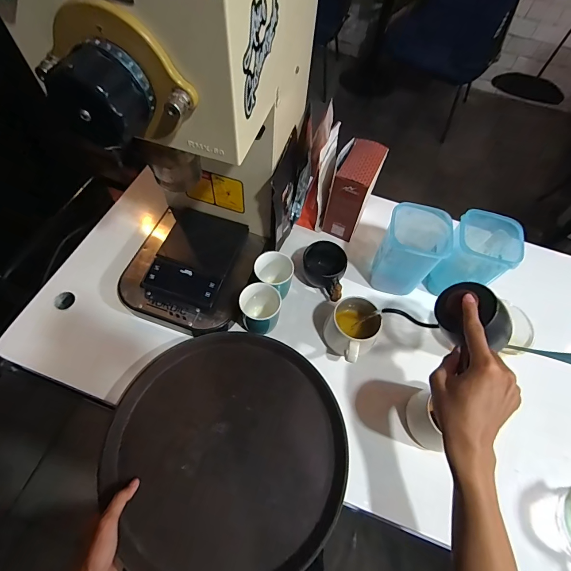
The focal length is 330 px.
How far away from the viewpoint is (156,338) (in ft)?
1.91

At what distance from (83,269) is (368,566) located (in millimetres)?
1229

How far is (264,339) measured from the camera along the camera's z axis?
576 millimetres

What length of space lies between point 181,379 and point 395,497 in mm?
364

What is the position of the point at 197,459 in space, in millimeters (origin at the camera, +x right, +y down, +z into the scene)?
(-129, 255, 490)

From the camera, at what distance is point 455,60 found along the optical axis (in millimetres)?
1867

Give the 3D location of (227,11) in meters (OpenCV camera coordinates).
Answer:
(-0.041, -0.194, 0.237)

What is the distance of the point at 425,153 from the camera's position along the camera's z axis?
2.02 m

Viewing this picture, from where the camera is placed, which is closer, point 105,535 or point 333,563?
point 105,535

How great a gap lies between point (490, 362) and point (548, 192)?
7.134 ft

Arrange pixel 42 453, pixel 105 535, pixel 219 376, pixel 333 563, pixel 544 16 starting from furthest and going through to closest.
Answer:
pixel 544 16
pixel 42 453
pixel 333 563
pixel 219 376
pixel 105 535

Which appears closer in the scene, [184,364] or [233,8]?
[233,8]

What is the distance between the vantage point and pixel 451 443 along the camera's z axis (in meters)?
0.34

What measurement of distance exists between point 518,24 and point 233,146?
2.58 metres

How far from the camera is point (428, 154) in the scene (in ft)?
6.58

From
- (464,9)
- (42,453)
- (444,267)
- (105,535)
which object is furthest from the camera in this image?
(464,9)

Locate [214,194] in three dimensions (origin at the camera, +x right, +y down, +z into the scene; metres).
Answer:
(-0.127, -0.162, 0.594)

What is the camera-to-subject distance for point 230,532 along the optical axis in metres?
0.47

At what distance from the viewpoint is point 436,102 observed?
2002 millimetres

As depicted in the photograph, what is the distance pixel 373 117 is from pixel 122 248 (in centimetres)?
211.4

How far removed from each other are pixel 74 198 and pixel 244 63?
74.3 centimetres

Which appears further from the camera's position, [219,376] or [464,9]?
[464,9]

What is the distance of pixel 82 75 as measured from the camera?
0.26 metres
